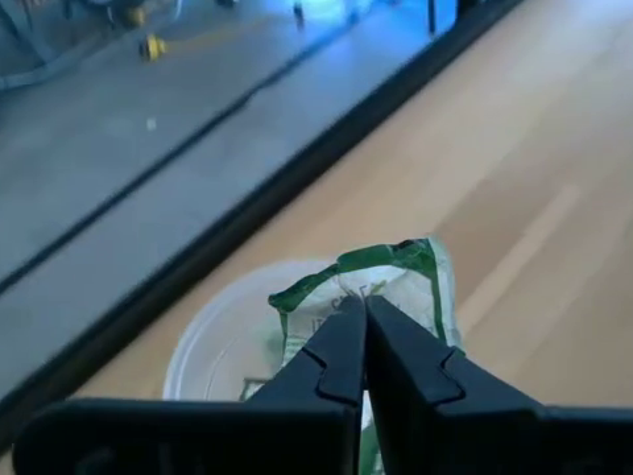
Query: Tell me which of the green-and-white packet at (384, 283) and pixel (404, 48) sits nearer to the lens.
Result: The green-and-white packet at (384, 283), it seems.
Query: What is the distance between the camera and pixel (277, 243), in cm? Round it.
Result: About 31 cm.
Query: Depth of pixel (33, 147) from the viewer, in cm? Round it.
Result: That's 197 cm.
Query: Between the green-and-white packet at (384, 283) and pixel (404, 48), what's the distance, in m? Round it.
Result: They're about 2.08 m apart.
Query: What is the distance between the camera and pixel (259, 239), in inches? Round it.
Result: It's 12 in away.
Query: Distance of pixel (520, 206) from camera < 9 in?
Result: no
